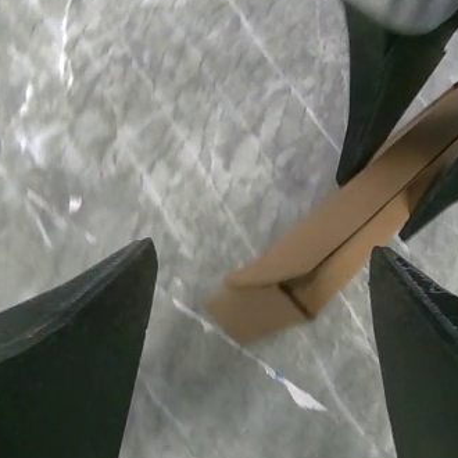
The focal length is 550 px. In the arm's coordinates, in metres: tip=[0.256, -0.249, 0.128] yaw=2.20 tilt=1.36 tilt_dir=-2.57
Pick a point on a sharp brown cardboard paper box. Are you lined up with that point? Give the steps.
Sharp brown cardboard paper box: at (282, 290)
Where the gripper would land if lowered vertically: (204, 342)
Offset right in the image ≈ 0.014 m
Offset up in the image ≈ 0.000 m
Image right, in the arm's axes = (cos(yaw), sin(yaw)) = (cos(2.20), sin(2.20)) = (-0.589, 0.808)
Image up, in the arm's axes = (-sin(yaw), cos(yaw)) = (-0.808, -0.589)
Move = offset right × image right + offset up × image up = 0.014 × (-0.589, 0.808) + 0.000 × (-0.808, -0.589) = (-0.008, 0.011) m
Target = tip + move = (0.256, -0.249) + (-0.008, 0.011) = (0.248, -0.238) m
Distance to move = √((-0.008)² + 0.011²) = 0.014 m
Lined up (within 0.02 m)? 0.014 < 0.02, so yes
